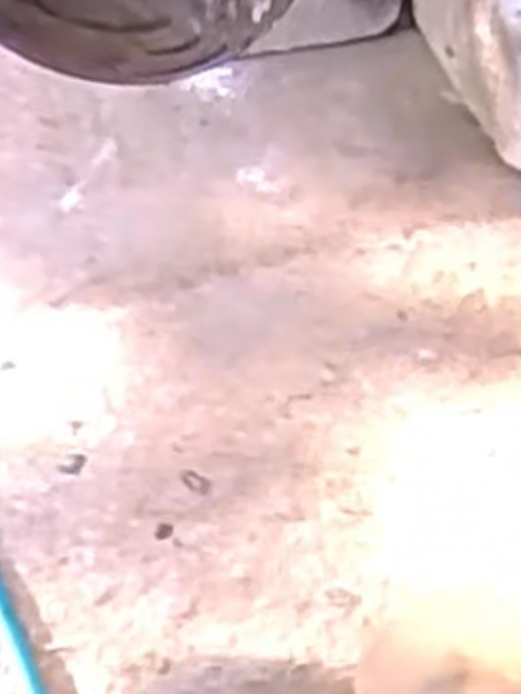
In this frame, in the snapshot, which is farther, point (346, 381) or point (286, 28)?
point (286, 28)

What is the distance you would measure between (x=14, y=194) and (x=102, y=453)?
0.222 metres

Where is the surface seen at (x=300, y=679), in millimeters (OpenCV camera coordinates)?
(16, 133, 523)

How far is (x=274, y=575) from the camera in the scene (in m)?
0.556

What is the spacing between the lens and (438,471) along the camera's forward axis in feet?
1.926

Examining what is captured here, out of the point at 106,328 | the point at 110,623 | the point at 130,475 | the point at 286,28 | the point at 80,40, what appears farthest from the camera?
the point at 286,28

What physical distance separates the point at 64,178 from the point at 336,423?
26.0 centimetres

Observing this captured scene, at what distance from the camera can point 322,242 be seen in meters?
0.710

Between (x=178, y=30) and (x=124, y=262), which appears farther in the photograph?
(x=124, y=262)

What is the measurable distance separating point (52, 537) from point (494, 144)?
342mm

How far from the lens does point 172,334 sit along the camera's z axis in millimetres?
667

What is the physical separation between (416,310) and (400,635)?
9.31 inches

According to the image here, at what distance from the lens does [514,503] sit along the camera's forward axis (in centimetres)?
56.8

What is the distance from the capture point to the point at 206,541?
0.572m

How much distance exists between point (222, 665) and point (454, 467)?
0.455 feet

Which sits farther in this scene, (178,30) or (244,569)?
(244,569)

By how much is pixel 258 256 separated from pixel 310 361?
3.57 inches

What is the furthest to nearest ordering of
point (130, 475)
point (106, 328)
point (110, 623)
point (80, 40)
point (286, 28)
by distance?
point (286, 28), point (106, 328), point (130, 475), point (110, 623), point (80, 40)

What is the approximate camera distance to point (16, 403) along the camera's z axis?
0.641 meters

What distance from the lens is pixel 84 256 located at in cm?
72.0

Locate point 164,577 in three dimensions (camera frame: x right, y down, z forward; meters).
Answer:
(-0.041, 0.098, 0.561)

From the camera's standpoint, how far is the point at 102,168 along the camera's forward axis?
2.531 feet

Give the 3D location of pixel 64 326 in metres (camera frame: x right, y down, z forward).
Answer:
(-0.100, -0.011, 0.683)
